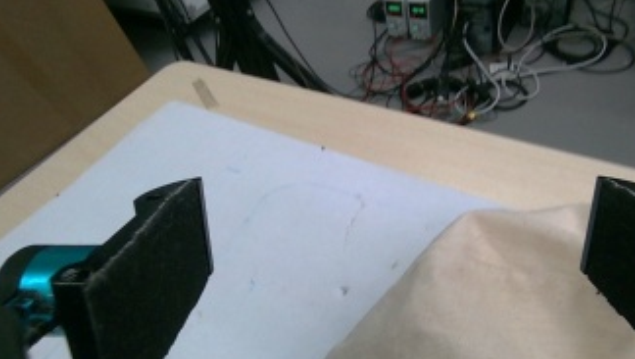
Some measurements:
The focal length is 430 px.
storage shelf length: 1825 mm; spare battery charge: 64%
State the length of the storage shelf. The storage shelf is 1825 mm long.
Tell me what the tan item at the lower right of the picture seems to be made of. It seems to be made of fabric.
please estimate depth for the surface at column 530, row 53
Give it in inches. 53.8
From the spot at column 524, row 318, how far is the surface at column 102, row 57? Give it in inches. 68.4
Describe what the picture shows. Two black gripper fingers are held over a light wooden table with a white sheet and a tan cloth on it, with tangled cables and electronic equipment on the floor behind.
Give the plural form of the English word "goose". The plural of "goose" is "geese".
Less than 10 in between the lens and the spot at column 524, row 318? Yes.
